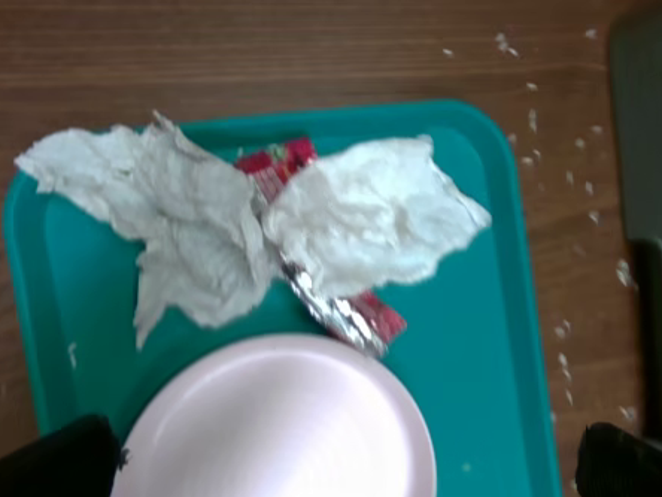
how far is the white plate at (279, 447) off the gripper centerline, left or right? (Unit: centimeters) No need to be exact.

left 4

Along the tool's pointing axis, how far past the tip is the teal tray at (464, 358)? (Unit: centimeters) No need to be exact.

20

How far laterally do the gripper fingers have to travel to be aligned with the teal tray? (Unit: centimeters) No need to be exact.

right 8

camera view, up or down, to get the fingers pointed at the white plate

down

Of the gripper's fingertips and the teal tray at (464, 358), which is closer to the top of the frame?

the teal tray at (464, 358)

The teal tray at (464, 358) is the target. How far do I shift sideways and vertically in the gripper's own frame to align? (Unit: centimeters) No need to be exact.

right 8, down 13

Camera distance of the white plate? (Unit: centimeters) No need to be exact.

29

